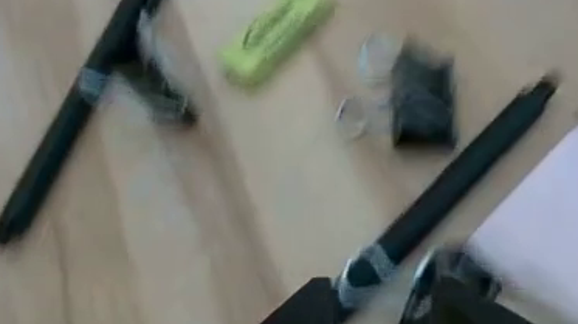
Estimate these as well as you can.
Prompt: Sharing only one half of the picture, right or left, which half would mostly leave out the black pen @ (454, 185)?
Response: left

Prompt: When the black binder clip @ (419, 303) is dragged toward the photo's centre, which side of it trails, left or right?
Response: right

